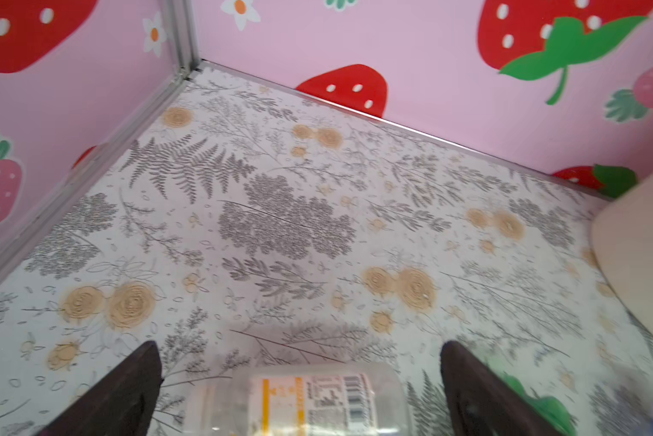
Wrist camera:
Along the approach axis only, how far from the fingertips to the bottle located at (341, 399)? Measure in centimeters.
Roughly 5.3 cm.
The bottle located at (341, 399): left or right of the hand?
Right.
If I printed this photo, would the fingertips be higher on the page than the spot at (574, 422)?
Yes.
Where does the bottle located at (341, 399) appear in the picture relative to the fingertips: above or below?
Below.
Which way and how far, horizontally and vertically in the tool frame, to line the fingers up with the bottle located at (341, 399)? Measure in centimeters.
2.8 cm to the right, 11.4 cm down.
